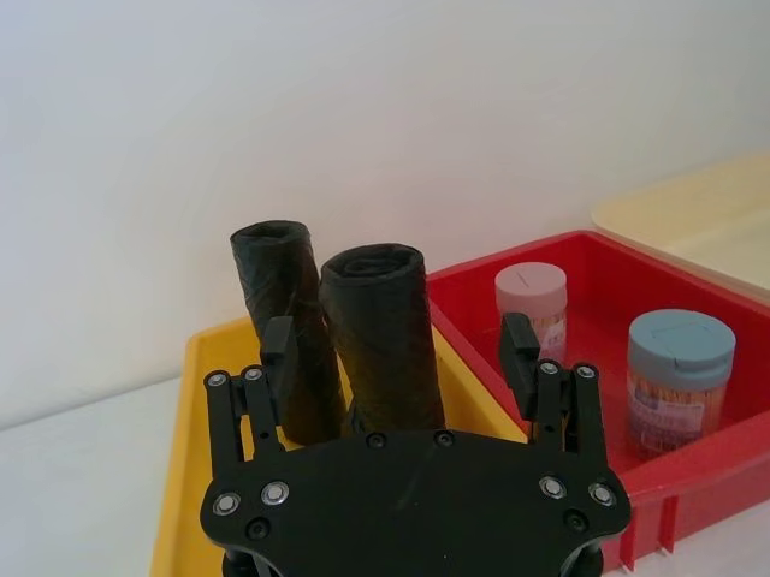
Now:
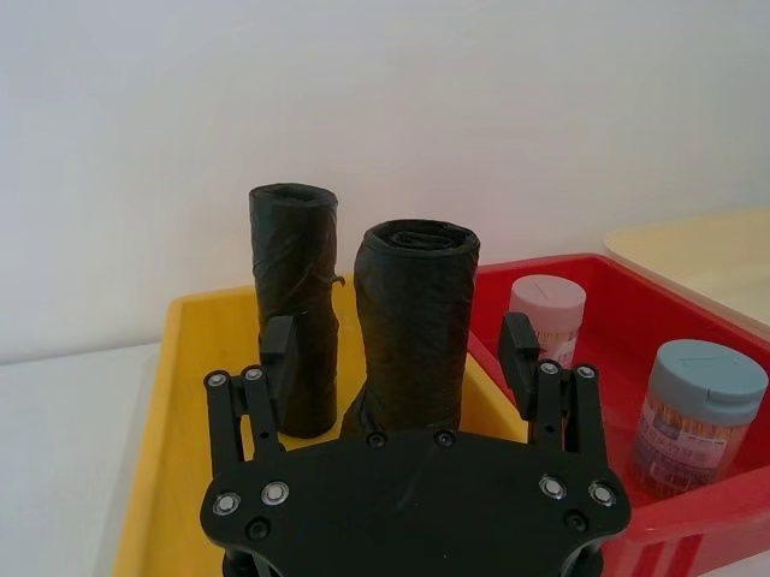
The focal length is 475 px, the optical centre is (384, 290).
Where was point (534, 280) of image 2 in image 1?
[517, 270]
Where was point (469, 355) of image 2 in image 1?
[455, 353]
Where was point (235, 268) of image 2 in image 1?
[239, 299]
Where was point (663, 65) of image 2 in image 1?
[627, 31]
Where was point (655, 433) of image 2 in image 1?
[638, 404]
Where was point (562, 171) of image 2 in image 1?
[541, 152]
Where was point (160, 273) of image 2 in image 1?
[173, 314]
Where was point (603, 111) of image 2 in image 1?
[573, 87]
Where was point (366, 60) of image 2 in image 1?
[327, 86]
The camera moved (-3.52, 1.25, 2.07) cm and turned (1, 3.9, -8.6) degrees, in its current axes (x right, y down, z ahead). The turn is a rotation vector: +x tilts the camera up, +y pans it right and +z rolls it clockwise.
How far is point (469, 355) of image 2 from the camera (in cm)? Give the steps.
In image 1: (455, 353)
Lens distortion: small
Corrected for the turn = (455, 353) rotated by (-1, -3.9, 8.6) degrees = (412, 368)
Parallax in x = 412 - 469 = -57 px
Pixels from centre = 412 - 384 = 28 px
Depth = (focal length × move right - pixels from centre × move ahead) / parallax = (475 × (-3.52) - 28 × 2.07) / (-57) = (-1672 - 57.96) / (-57) = -1729.96 / (-57) = 30.4 cm
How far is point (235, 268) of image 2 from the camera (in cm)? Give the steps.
In image 1: (239, 299)
Lens distortion: small
Corrected for the turn = (239, 299) rotated by (-1, -3.9, 8.6) degrees = (203, 283)
Parallax in x = 203 - 235 = -32 px
Pixels from centre = 203 - 384 = -181 px
Depth = (focal length × move right - pixels from centre × move ahead) / parallax = (475 × (-3.52) - (-181) × 2.07) / (-32) = (-1672 - (-374.67)) / (-32) = -1297.33 / (-32) = 40.5 cm
